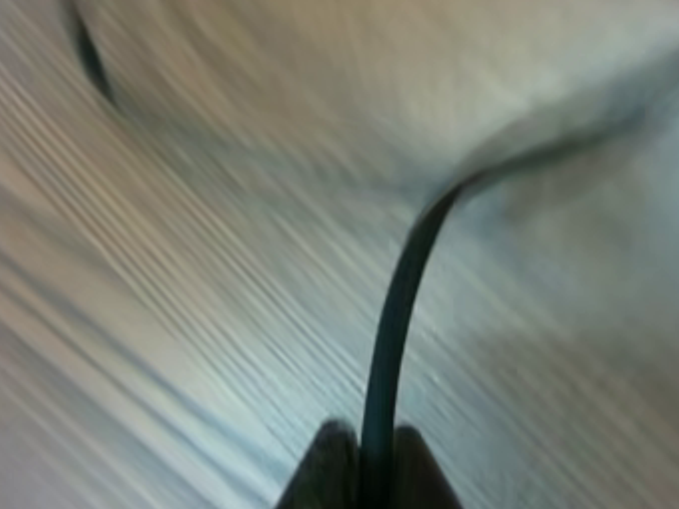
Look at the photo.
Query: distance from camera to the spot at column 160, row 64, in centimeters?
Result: 18.8 centimeters.
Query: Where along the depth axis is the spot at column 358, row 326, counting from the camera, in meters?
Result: 0.172 meters.
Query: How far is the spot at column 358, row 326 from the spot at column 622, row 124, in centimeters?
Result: 8.2 centimeters.
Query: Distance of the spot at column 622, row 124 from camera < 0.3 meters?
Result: Yes.
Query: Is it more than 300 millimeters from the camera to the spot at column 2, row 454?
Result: No.
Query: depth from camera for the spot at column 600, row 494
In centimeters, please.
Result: 15.3 centimeters.
